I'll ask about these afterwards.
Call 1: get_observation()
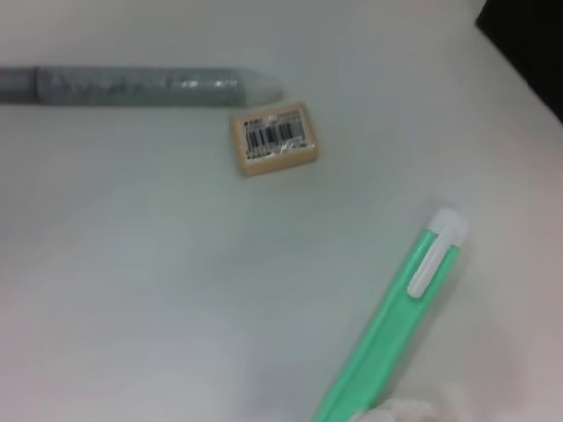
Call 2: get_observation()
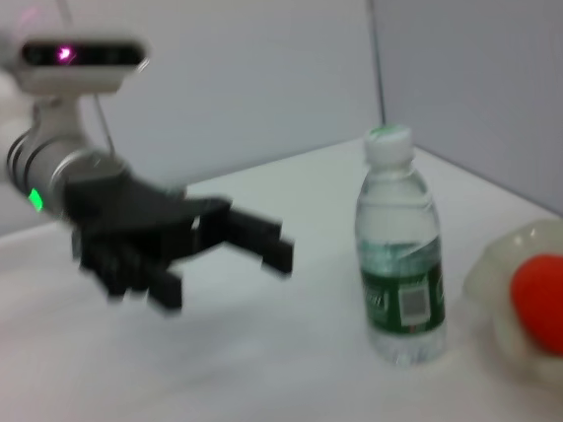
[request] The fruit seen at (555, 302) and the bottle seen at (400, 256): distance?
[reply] 11.0 centimeters
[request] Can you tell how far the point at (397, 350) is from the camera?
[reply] 44.4 centimeters
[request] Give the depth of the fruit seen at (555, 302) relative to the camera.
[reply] 41.3 centimeters
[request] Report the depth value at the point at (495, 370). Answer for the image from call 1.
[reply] 21.8 centimeters
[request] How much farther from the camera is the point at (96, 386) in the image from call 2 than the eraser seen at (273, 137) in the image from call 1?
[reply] 25.6 centimeters
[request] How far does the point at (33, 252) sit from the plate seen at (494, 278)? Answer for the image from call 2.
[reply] 54.2 centimeters
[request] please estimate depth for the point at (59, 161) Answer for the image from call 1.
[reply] 24.0 centimeters
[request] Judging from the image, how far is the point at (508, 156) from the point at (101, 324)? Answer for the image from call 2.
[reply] 46.2 centimeters
